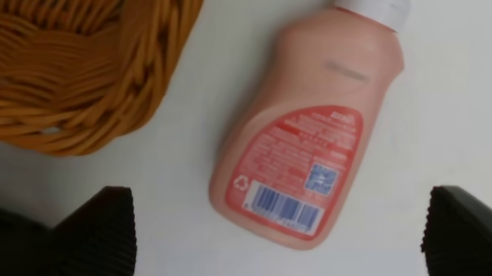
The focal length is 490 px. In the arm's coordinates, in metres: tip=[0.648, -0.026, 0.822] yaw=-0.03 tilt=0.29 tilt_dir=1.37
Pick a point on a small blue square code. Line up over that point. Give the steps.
Small blue square code: pixel (320, 175)
Where the gripper would land: (266, 147)
Offset right in the picture ≈ 0.019 m
Offset up in the picture ≈ -0.010 m
Picture right, in the arm's axes = (cos(yaw), sin(yaw)) = (cos(-0.03), sin(-0.03)) = (1.000, -0.030)
Picture up, in the arm's axes = (-sin(yaw), cos(yaw)) = (0.030, 1.000)
Move = offset right · picture right + offset up · picture up = 0.019 · (1.000, -0.030) + (-0.010) · (0.030, 1.000) = (0.019, -0.011) m
Target = tip + move = (0.648, -0.026) + (0.019, -0.011) = (0.667, -0.037) m
Length of the move = √(0.019² + (-0.011)²) = 0.022 m
Lined up before the move (within 0.02 m)? 0.022 ≥ 0.02, so no
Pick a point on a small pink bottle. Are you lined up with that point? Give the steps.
Small pink bottle: pixel (314, 130)
Where the gripper would land: (266, 147)
Offset right in the picture ≈ 0.018 m
Offset up in the picture ≈ 0.007 m
Picture right, in the arm's axes = (cos(yaw), sin(yaw)) = (cos(-0.03), sin(-0.03)) = (1.000, -0.030)
Picture up, in the arm's axes = (-sin(yaw), cos(yaw)) = (0.030, 1.000)
Move = offset right · picture right + offset up · picture up = 0.018 · (1.000, -0.030) + 0.007 · (0.030, 1.000) = (0.018, 0.006) m
Target = tip + move = (0.648, -0.026) + (0.018, 0.006) = (0.666, -0.020) m
Length of the move = √(0.018² + 0.006²) = 0.019 m
Lined up (within 0.02 m)? 0.019 < 0.02, so yes
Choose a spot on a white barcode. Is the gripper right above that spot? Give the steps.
White barcode: pixel (285, 205)
Where the gripper would land: (266, 147)
Offset right in the picture ≈ 0.007 m
Offset up in the picture ≈ -0.021 m
Picture right, in the arm's axes = (cos(yaw), sin(yaw)) = (cos(-0.03), sin(-0.03)) = (1.000, -0.030)
Picture up, in the arm's axes = (-sin(yaw), cos(yaw)) = (0.030, 1.000)
Move = offset right · picture right + offset up · picture up = 0.007 · (1.000, -0.030) + (-0.021) · (0.030, 1.000) = (0.006, -0.021) m
Target = tip + move = (0.648, -0.026) + (0.006, -0.021) = (0.654, -0.047) m
Length of the move = √(0.006² + (-0.021)²) = 0.022 m
Lined up (within 0.02 m)? 0.022 ≥ 0.02, so no
